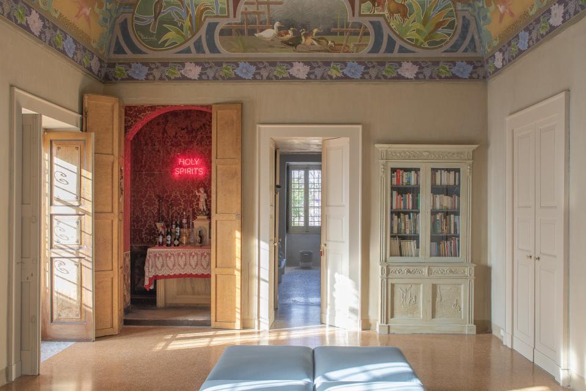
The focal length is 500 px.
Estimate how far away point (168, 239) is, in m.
8.250
